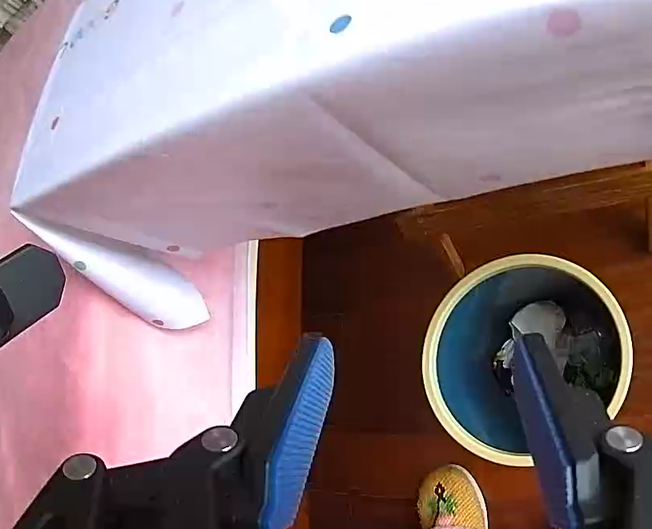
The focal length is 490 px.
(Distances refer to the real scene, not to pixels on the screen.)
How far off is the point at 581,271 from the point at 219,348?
45.1 centimetres

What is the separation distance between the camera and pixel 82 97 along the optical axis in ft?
1.080

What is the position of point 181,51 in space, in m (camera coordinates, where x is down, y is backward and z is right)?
(-0.117, -0.255, -0.087)

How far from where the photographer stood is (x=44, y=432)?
52.3 cm

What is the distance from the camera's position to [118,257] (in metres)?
0.464

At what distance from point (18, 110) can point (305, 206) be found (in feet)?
3.355

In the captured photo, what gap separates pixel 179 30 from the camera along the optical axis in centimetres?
26.4

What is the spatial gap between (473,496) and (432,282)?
0.386 meters

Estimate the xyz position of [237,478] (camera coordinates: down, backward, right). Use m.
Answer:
(0.038, -0.081, -0.017)

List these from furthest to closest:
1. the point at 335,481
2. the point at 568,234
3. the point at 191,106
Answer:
1. the point at 335,481
2. the point at 568,234
3. the point at 191,106

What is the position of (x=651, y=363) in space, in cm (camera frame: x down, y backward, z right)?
(16.6, -62.2, 48.3)

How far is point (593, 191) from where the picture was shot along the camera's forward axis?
53.5cm

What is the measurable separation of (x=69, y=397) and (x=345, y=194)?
1.448ft

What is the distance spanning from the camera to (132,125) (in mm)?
264

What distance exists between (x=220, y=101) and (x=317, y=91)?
0.176ft

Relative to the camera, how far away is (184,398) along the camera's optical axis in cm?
56.9

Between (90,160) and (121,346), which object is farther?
(121,346)

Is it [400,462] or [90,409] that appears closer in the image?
[90,409]

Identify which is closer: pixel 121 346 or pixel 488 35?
pixel 488 35

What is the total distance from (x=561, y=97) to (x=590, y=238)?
2.092 feet

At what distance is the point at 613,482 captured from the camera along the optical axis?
0.065 metres

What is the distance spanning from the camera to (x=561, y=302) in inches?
23.29

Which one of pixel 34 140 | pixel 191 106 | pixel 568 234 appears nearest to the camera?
pixel 191 106
